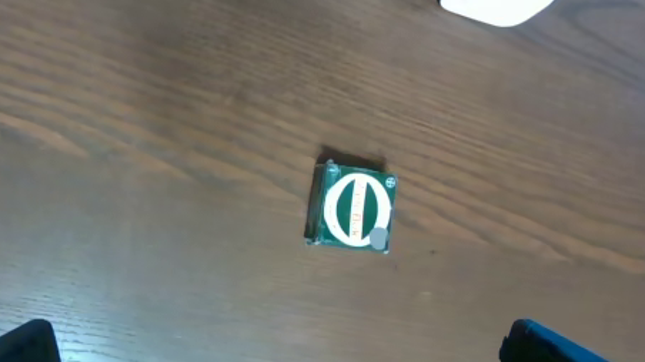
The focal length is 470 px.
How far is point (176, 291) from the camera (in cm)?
34.2
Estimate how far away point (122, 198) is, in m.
0.34
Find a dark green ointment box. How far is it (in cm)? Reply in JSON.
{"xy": [353, 191], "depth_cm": 35.9}
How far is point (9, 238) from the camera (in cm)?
31.3
